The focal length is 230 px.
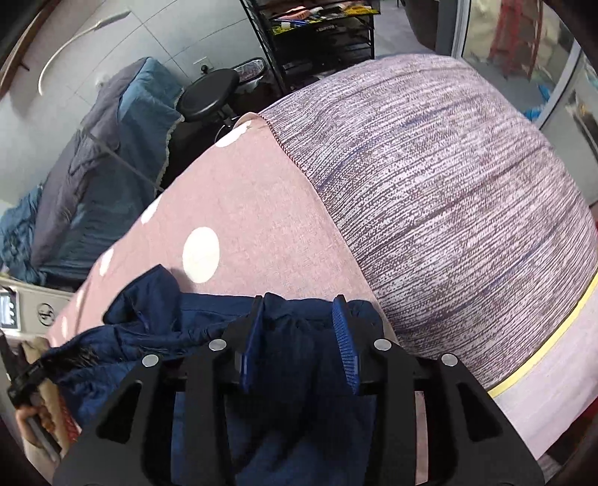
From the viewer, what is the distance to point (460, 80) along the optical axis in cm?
16.2

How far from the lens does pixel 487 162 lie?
0.448 ft

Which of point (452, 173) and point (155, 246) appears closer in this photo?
point (452, 173)

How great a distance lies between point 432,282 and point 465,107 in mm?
174

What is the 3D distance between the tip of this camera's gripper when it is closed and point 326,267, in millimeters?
77

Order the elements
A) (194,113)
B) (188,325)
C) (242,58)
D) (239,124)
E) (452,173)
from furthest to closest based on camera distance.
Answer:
1. (242,58)
2. (194,113)
3. (239,124)
4. (188,325)
5. (452,173)

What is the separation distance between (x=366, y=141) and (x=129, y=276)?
1.345 ft

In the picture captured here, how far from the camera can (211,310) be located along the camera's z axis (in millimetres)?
215

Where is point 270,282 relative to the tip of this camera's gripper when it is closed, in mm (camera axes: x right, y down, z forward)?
(-30, 3, 90)

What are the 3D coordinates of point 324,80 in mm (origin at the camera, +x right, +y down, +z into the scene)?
(33, -209, 242)

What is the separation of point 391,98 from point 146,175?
0.885 m

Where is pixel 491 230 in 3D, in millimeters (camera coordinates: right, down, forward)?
(148, -8, 130)

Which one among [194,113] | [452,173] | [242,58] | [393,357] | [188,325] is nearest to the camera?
[393,357]

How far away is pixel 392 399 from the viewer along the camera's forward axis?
0.159 feet

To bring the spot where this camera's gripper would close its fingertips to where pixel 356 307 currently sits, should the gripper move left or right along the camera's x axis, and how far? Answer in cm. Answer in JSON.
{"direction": "right", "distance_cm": 4.2}

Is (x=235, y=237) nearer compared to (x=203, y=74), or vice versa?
(x=235, y=237)

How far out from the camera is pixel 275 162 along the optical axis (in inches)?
9.49

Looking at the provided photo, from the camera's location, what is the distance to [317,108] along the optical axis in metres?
0.225

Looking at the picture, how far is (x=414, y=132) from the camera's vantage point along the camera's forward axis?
0.539ft

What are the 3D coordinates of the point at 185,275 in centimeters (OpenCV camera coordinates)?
(-14.6, 4.3, 26.5)

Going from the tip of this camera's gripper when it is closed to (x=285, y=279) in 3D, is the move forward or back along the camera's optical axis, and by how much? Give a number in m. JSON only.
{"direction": "forward", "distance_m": 0.085}

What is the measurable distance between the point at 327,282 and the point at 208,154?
0.241 meters

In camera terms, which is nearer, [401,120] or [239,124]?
[401,120]

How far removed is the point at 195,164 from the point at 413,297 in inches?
12.70

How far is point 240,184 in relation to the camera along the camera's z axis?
0.256 meters

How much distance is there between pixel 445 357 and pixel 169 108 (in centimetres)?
97.2

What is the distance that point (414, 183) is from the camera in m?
0.159
